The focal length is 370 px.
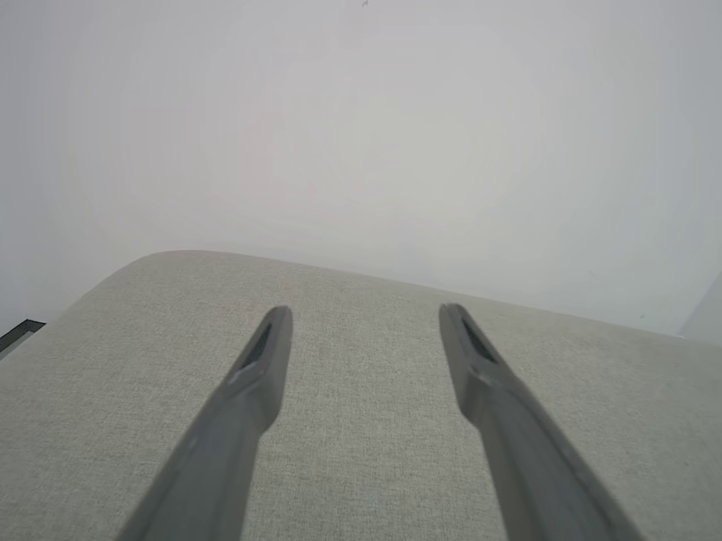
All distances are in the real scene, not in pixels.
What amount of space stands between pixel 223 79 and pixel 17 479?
0.525 metres

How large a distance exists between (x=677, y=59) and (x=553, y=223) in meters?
0.294

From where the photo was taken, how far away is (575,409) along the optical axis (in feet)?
1.076

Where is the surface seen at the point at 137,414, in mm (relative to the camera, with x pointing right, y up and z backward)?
(-159, -102, -265)

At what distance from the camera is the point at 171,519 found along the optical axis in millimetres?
54

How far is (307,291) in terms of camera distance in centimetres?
44.7

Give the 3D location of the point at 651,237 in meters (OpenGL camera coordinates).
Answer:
(0.534, 0.060, -0.658)

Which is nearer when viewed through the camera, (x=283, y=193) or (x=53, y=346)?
(x=53, y=346)

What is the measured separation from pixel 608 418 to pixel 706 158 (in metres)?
0.549

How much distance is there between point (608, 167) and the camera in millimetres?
594

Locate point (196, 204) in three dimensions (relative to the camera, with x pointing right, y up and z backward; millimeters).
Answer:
(-287, 116, -644)

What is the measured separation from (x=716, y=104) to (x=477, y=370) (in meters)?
0.762

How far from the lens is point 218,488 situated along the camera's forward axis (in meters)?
0.063

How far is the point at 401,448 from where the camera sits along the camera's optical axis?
0.266 meters

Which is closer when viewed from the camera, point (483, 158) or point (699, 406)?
point (699, 406)

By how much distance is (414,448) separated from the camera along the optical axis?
10.58 inches

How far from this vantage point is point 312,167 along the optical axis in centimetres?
60.3

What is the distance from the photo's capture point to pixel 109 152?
0.603 metres

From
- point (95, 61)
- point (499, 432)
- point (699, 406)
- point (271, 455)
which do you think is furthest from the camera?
point (95, 61)

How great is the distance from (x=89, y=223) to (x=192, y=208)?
0.668 ft

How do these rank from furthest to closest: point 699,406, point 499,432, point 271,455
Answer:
point 699,406 > point 271,455 > point 499,432

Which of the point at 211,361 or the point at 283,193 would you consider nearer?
the point at 211,361

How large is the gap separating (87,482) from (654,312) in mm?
924
